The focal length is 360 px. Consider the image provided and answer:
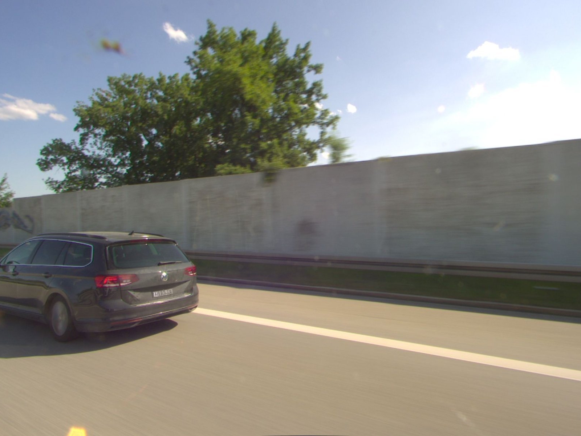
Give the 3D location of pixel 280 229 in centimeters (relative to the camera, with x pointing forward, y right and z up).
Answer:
(1198, -33, -39)

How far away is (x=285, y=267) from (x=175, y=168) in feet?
119

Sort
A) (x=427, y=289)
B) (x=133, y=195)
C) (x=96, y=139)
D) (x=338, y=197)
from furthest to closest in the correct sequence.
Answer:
(x=96, y=139) > (x=133, y=195) > (x=338, y=197) > (x=427, y=289)

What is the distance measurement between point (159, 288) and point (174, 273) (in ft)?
0.69

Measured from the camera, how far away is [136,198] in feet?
53.2

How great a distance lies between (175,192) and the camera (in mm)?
14750

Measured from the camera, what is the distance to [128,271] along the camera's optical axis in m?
4.20

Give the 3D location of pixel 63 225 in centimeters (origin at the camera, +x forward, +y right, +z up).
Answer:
(1990, -1233, -40)

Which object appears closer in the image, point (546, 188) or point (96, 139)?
point (546, 188)

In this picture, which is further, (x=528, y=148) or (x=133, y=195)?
(x=133, y=195)

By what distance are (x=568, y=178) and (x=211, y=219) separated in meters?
11.0

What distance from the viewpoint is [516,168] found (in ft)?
27.2

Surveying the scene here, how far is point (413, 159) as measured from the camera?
376 inches

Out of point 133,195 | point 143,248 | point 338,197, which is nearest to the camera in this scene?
point 143,248

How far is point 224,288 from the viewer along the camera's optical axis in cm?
408

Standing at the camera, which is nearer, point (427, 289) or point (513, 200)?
point (427, 289)

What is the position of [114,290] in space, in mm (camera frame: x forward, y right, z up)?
(4144, -2006, -797)

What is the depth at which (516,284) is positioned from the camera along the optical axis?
7113 mm

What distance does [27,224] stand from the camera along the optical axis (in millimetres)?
22448

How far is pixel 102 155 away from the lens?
4436 cm

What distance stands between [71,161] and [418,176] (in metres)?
46.7

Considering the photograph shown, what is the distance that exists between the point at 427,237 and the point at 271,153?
24886 millimetres

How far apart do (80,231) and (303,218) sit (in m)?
13.6
